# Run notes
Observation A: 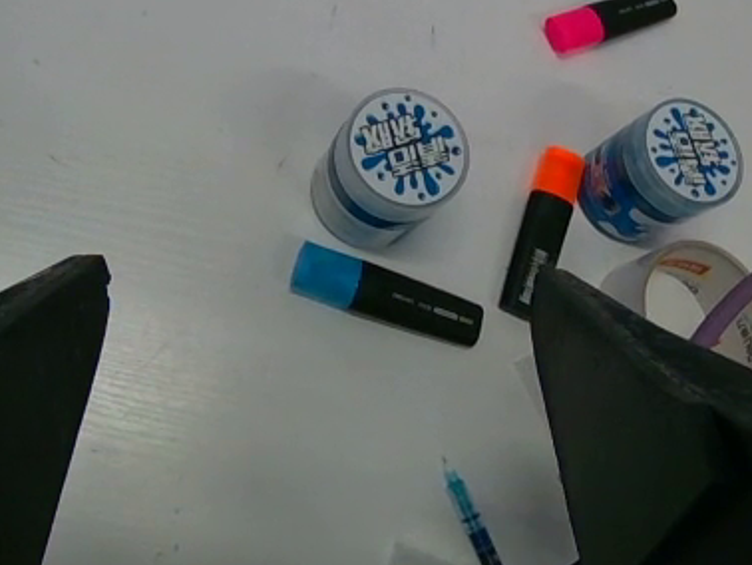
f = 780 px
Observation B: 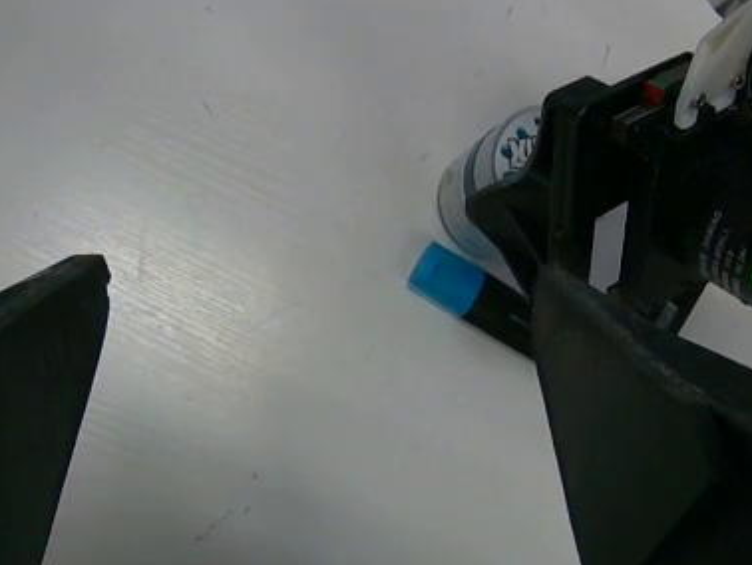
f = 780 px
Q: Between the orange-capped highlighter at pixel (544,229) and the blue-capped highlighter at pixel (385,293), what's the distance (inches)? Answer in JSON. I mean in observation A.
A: {"result_in": 4.1}
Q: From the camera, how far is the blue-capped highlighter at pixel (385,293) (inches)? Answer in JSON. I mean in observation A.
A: {"result_in": 15.9}
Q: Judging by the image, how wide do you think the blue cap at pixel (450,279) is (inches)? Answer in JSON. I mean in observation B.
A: {"result_in": 1.4}
